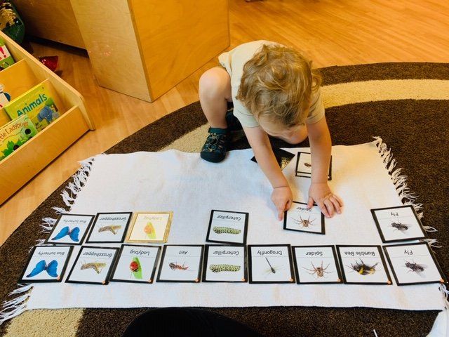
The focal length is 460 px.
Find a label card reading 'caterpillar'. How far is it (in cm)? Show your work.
Location: (227, 227)
Opposite edges: (208, 229), (247, 226)
Size in pixels = √((247 - 208)² + (229 - 226)²) = 39 px
Physical size ≈ 9.3 cm
Depth = focal length × physical size / size in pixels = 460 × 9.3 / 39 = 109.7 cm
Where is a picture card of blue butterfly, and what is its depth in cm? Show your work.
Location: (46, 264)
Opposite edges: (18, 281), (72, 248)
Size in pixels = √((72 - 18)² + (281 - 248)²) = 63 px
Physical size ≈ 14.5 cm
Depth = focal length × physical size / size in pixels = 460 × 14.5 / 63 = 105.9 cm
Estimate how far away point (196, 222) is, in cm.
111.6
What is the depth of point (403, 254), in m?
1.013
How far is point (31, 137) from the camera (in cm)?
132.3
